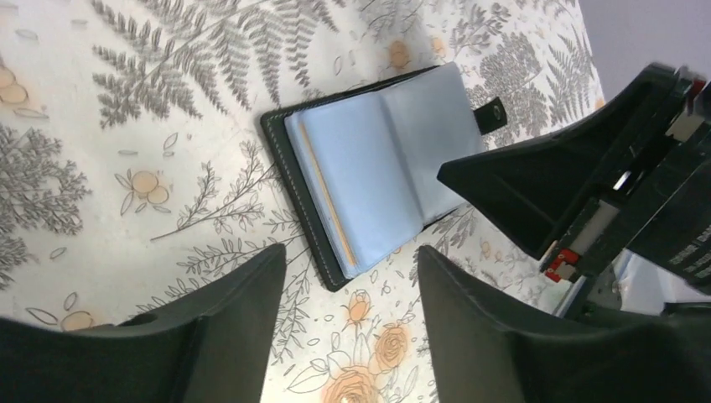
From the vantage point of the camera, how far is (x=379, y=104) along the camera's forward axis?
0.225 metres

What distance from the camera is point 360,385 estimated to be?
21.6 cm

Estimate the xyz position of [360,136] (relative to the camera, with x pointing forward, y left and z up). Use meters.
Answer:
(0.212, -0.002, 0.040)

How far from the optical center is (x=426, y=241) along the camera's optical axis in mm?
256

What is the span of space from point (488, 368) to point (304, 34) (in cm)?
19.8

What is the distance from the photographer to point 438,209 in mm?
257

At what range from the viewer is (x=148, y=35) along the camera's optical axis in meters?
0.160

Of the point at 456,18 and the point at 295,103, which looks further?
the point at 456,18

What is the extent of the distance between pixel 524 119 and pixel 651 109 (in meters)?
0.215

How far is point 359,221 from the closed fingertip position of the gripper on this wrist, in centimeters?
5.7

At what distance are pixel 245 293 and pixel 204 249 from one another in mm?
86

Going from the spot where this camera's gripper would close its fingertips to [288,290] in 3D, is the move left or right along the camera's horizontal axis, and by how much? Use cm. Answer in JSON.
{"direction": "left", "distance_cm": 3.5}

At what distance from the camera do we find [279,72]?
0.197m

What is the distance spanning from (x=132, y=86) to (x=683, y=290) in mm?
773

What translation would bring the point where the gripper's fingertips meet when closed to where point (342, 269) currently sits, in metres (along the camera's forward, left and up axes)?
(0.054, 0.006, -0.018)

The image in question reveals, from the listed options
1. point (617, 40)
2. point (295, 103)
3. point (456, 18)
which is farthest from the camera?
point (617, 40)

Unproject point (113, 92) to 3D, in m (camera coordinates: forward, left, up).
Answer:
(0.151, 0.103, 0.048)

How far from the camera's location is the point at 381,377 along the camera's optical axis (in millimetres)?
225

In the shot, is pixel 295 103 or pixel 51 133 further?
pixel 295 103

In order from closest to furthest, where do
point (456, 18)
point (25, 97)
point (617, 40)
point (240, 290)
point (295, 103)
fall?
1. point (240, 290)
2. point (25, 97)
3. point (295, 103)
4. point (456, 18)
5. point (617, 40)

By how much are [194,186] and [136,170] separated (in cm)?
2.5

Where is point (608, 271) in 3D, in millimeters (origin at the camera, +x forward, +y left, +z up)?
(414, -291, -77)

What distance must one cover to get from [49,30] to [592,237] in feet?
0.796

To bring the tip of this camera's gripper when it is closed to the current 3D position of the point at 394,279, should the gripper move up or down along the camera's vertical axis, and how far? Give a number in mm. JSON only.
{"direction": "down", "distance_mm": 29}

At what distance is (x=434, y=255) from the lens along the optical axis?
0.419 feet

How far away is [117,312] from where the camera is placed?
5.80 inches

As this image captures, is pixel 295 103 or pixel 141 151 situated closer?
pixel 141 151
